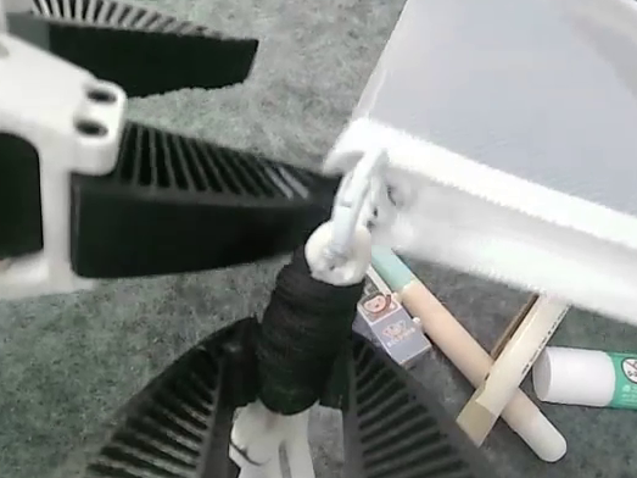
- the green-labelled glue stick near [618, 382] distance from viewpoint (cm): 18.8
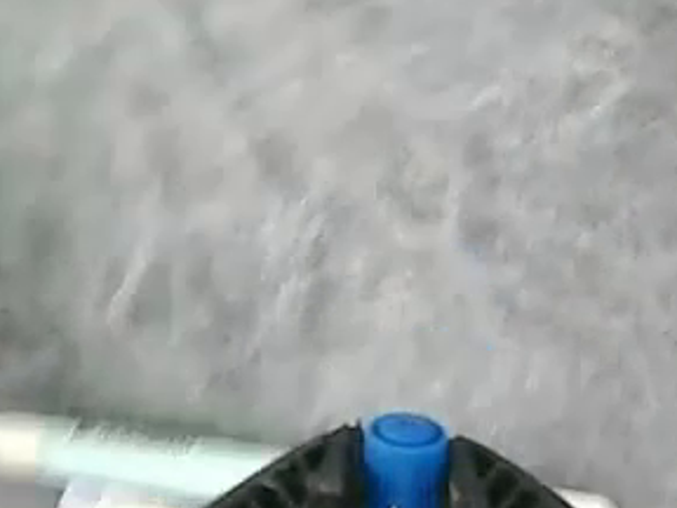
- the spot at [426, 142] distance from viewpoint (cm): 21.4
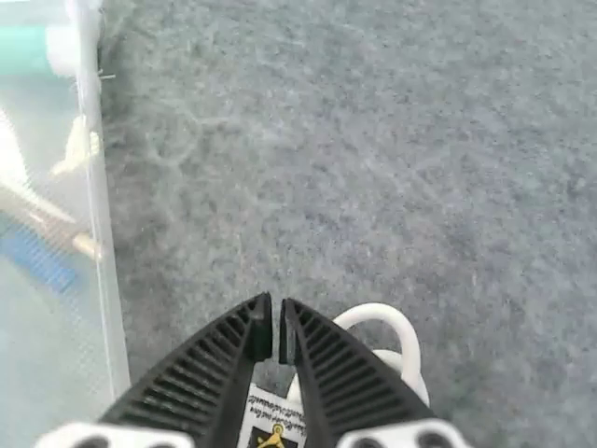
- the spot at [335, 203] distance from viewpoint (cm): 17.6
